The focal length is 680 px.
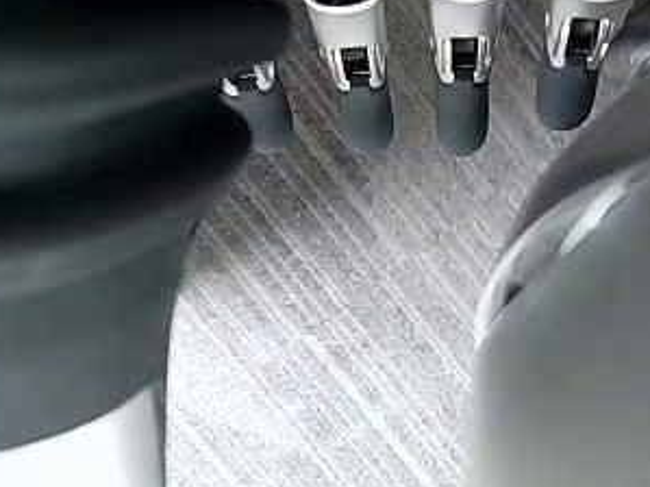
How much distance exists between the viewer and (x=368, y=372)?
759 mm

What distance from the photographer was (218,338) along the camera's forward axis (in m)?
0.817

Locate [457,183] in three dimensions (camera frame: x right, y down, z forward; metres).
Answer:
(0.127, -0.056, 0.642)

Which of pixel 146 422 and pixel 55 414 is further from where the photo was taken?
pixel 146 422

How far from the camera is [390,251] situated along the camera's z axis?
2.282 ft

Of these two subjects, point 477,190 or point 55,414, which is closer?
point 55,414

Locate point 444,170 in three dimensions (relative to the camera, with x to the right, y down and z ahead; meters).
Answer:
(0.114, -0.069, 0.642)

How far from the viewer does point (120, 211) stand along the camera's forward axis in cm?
6.6

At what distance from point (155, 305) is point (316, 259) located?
0.650 meters

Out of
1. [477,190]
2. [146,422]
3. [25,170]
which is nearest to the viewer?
[25,170]

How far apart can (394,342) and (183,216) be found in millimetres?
670

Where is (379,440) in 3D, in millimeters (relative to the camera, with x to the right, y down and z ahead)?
(64, 224, 788)

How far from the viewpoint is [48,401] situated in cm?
7.1

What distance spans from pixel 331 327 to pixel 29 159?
705 millimetres

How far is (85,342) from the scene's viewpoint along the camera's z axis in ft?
0.232

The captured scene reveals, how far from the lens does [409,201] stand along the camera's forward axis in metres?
0.667

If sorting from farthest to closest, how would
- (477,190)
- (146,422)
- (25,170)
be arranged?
(477,190), (146,422), (25,170)

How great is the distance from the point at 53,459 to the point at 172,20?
5.1 centimetres

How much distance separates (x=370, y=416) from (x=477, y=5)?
2.187 feet

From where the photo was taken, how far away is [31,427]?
0.236ft

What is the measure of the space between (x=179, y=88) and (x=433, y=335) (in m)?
0.668

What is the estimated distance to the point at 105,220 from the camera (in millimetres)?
65

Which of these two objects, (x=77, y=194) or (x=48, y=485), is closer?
(x=77, y=194)
